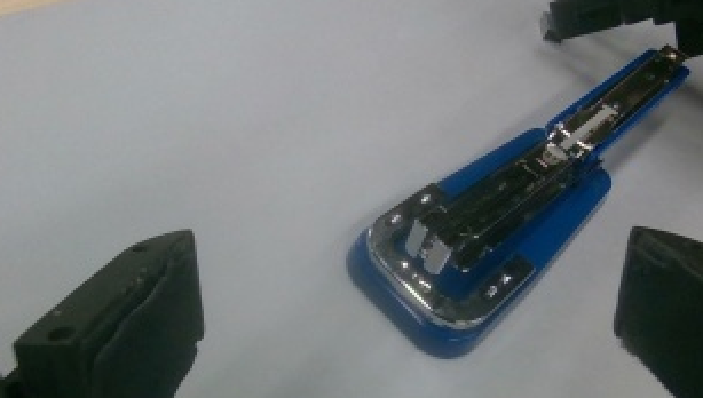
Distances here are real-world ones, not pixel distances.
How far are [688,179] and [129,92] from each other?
0.285 m

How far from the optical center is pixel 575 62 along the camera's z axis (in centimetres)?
32.0

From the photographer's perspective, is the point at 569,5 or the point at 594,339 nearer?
the point at 594,339

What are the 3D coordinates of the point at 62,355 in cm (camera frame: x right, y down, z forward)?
(-3.5, 1.9, 6.0)

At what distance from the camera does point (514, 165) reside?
198mm

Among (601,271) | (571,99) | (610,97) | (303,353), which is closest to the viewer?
(303,353)

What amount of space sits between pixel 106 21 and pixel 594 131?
0.245 m

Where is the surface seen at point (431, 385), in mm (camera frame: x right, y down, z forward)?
(27, 63, 163)

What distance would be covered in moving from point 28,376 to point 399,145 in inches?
7.67

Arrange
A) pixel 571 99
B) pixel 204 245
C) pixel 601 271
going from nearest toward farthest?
1. pixel 204 245
2. pixel 601 271
3. pixel 571 99

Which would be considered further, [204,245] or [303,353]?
[204,245]

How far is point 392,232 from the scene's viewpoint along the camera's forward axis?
181 millimetres

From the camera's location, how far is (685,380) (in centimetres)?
7.5

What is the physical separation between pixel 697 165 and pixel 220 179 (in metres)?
0.253

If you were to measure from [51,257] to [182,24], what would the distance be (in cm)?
15.2

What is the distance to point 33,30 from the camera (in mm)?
246

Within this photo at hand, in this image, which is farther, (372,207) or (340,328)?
(372,207)

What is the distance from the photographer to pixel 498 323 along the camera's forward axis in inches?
7.13

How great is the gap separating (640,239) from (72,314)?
0.090 metres

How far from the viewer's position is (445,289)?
0.169 meters

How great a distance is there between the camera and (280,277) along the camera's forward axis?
18.1cm

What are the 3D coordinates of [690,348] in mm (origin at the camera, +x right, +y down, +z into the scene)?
(52, 23, 74)

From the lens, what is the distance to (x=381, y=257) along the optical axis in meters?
0.174
